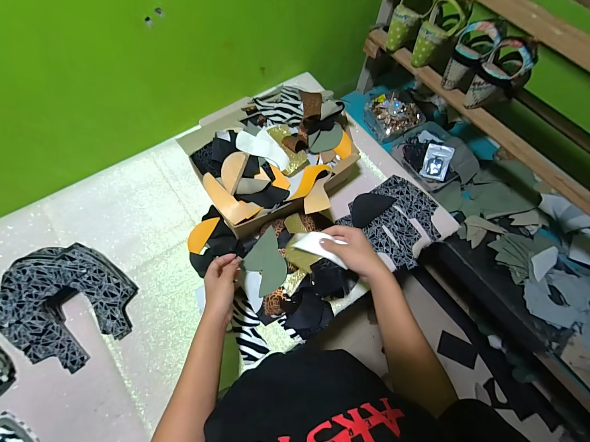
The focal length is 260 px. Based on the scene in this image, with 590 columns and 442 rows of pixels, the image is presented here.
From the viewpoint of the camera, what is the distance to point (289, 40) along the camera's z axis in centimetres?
67.9

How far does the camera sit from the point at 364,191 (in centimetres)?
67.0

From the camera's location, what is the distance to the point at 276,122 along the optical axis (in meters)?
0.595

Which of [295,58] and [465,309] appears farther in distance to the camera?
[465,309]

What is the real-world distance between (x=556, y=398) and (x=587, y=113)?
0.927m

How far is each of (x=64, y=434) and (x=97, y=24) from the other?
0.691m

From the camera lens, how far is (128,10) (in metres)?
0.444

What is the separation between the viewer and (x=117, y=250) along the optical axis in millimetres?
587

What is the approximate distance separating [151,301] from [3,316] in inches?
8.84

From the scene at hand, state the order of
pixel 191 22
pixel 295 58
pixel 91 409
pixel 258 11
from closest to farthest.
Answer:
1. pixel 91 409
2. pixel 191 22
3. pixel 258 11
4. pixel 295 58

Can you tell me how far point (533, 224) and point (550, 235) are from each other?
8.2 centimetres

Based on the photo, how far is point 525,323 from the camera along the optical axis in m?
0.668

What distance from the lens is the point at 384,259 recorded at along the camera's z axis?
1.991ft

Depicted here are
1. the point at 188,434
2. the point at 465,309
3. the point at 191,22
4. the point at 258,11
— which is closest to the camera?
the point at 188,434

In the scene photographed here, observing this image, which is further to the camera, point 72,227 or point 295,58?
point 295,58

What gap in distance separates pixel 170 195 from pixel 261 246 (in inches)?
10.74

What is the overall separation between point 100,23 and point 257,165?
341mm

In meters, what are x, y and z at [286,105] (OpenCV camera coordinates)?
(-0.021, -0.264, 0.603)

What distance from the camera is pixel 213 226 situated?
0.602 metres

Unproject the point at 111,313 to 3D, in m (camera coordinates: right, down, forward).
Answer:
(-0.352, 0.178, 0.506)

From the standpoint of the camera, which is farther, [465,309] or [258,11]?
[465,309]

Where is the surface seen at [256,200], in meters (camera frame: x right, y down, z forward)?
(-0.078, -0.040, 0.525)

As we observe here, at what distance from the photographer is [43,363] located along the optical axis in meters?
0.491
